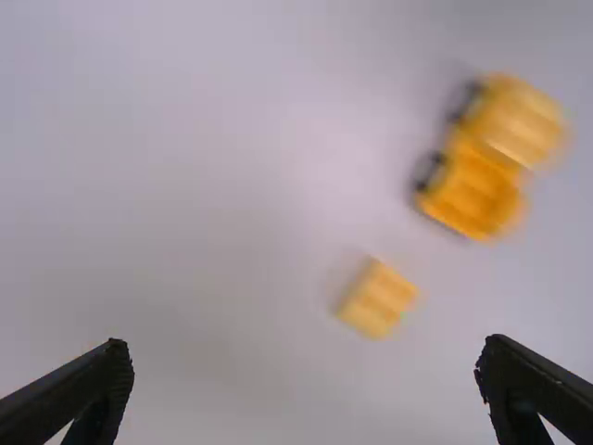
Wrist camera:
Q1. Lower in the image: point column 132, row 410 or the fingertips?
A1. Point column 132, row 410.

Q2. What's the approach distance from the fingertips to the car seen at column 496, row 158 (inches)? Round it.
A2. 6 inches.

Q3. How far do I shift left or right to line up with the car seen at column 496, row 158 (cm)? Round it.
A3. 11 centimetres right.

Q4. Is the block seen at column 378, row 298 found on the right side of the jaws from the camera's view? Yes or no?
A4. Yes.

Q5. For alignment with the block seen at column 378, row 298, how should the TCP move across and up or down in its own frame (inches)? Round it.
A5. 2 inches right and 3 inches down.

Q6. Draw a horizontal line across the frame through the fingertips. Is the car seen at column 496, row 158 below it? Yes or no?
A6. No.

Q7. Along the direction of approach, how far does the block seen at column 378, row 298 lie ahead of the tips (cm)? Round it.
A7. 12 centimetres.

